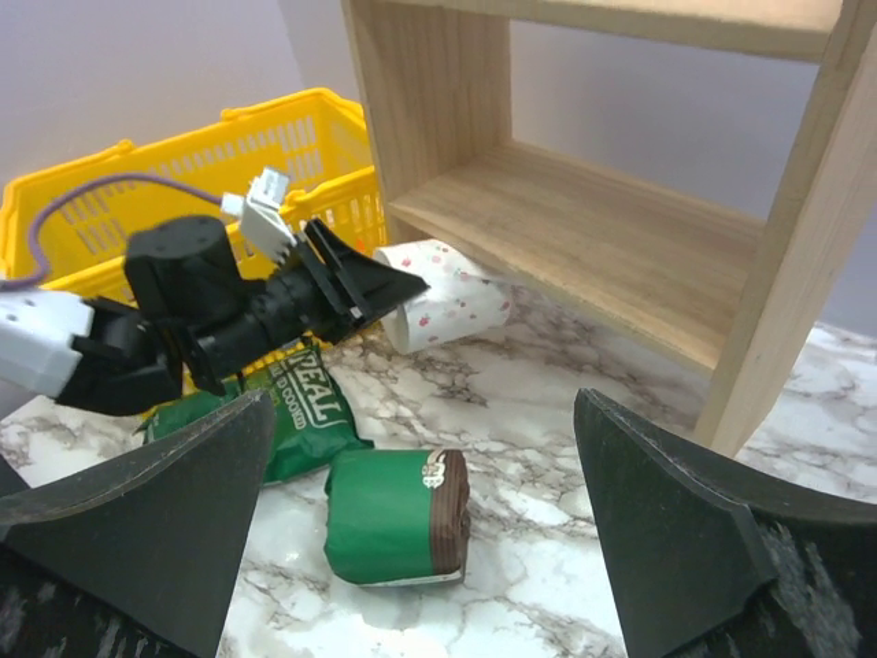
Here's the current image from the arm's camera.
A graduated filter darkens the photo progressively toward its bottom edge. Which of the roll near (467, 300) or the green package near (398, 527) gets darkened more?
the green package

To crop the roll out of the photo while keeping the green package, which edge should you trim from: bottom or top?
top

